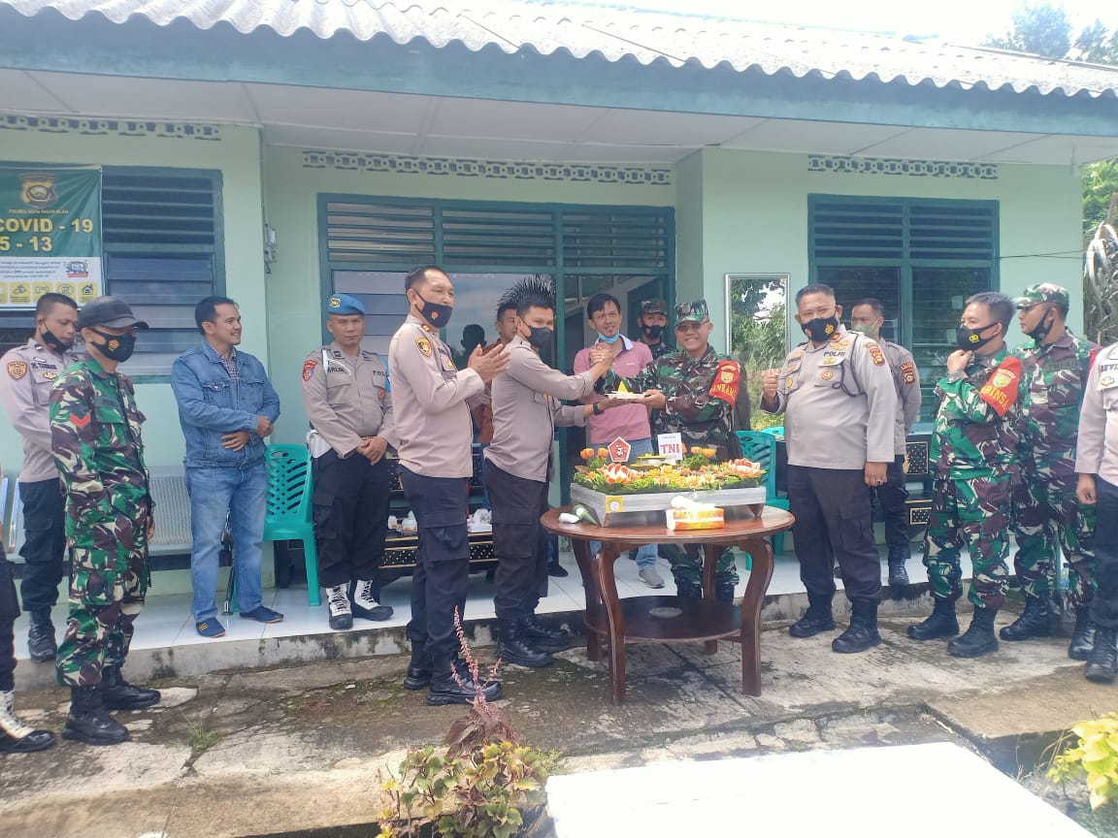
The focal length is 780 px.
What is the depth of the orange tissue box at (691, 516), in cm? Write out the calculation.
Endpoints: (666, 519), (724, 516)
True size ≈ 26.6 cm
Apparent size = √((724 - 666)² + (519 - 516)²) = 58 px
Distance from the camera = focal length · true size / apparent size = 780 · 26.6 / 58 = 357.7 cm
